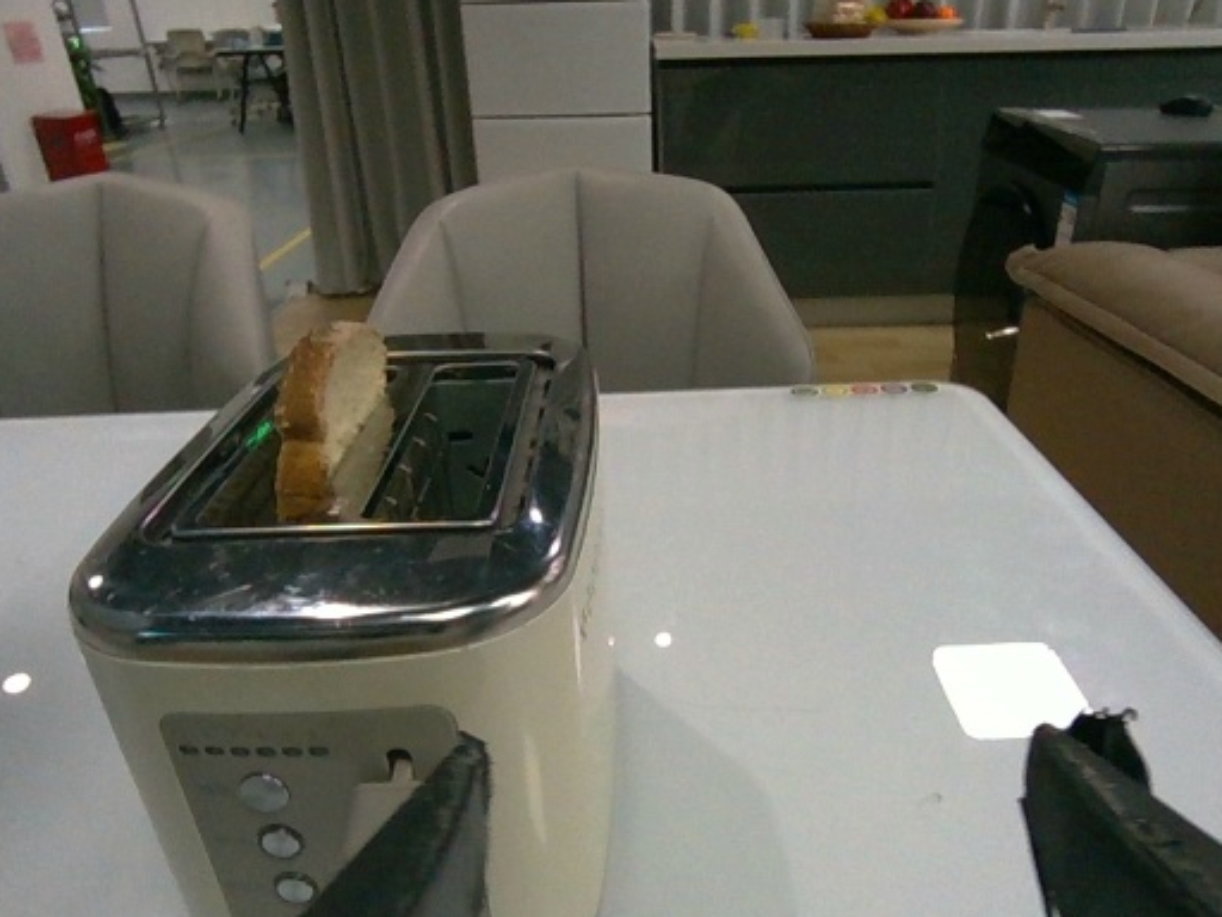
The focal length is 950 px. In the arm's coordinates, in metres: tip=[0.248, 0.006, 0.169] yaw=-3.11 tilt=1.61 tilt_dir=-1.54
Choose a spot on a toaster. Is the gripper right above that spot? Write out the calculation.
Toaster: at (352, 674)
Spot straight below the gripper: below the picture
Offset right in the picture ≈ -0.088 m
Offset up in the picture ≈ 0.129 m
Picture right, in the arm's axes = (cos(yaw), sin(yaw)) = (cos(-3.11), sin(-3.11)) = (-1.000, -0.032)
Picture up, in the arm's axes = (-sin(yaw), cos(yaw)) = (0.032, -1.000)
Move = offset right · picture right + offset up · picture up = -0.088 · (-1.000, -0.032) + 0.129 · (0.032, -1.000) = (0.092, -0.126) m
New position = tip + move = (0.248, 0.006) + (0.092, -0.126) = (0.340, -0.120) m
Distance to move = √(0.092² + (-0.126)²) = 0.156 m
Lined up (within 0.02 m)? 0.156 ≥ 0.02, so no
